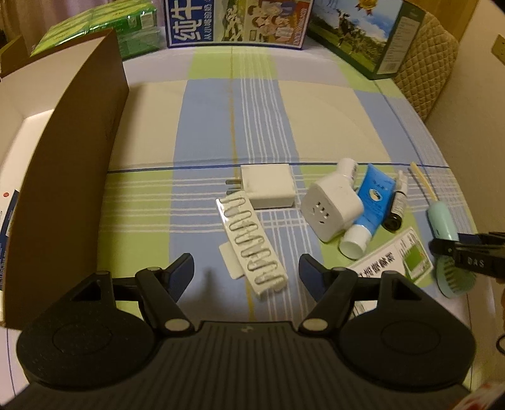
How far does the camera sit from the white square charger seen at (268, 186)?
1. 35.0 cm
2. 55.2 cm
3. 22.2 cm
3. 22.2 cm
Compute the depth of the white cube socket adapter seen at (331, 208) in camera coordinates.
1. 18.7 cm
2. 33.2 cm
1. 18.7 cm
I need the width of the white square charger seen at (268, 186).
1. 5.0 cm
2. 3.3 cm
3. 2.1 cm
1. 5.0 cm
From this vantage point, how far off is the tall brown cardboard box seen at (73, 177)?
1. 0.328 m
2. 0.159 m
2. 0.159 m
